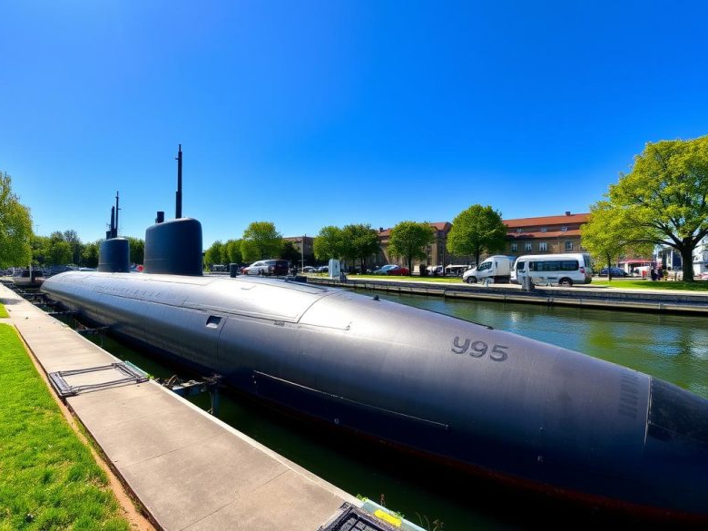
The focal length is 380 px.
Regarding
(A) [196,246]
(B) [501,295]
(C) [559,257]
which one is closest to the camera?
(A) [196,246]

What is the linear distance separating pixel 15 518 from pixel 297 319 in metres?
3.90

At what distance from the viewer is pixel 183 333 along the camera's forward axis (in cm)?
776

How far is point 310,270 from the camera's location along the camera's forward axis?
71860 mm

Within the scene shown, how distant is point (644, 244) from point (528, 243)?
139 feet

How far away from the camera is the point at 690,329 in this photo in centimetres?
1705

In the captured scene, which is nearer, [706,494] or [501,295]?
[706,494]

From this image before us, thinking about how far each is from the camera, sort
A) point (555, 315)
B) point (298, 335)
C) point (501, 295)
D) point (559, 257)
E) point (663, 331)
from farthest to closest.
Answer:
point (559, 257), point (501, 295), point (555, 315), point (663, 331), point (298, 335)

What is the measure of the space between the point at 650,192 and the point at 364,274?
124ft

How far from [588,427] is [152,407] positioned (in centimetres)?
527

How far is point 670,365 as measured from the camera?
11.3m

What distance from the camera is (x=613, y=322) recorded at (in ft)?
62.6

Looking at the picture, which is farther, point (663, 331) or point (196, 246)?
point (663, 331)

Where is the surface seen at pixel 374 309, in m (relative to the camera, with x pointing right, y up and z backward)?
(0.27, -0.68, -5.88)

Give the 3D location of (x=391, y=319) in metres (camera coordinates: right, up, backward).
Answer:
(0.50, -0.77, -5.54)

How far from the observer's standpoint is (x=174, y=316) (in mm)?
8227

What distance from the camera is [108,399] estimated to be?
17.5 feet

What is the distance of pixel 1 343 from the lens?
28.1 ft

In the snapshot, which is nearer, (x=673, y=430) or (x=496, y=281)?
(x=673, y=430)

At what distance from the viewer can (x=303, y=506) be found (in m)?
3.18

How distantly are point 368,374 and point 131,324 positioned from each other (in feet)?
26.6

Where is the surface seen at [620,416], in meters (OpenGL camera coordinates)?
(2.52, -1.45, -3.96)

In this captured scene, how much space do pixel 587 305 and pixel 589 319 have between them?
3.67m
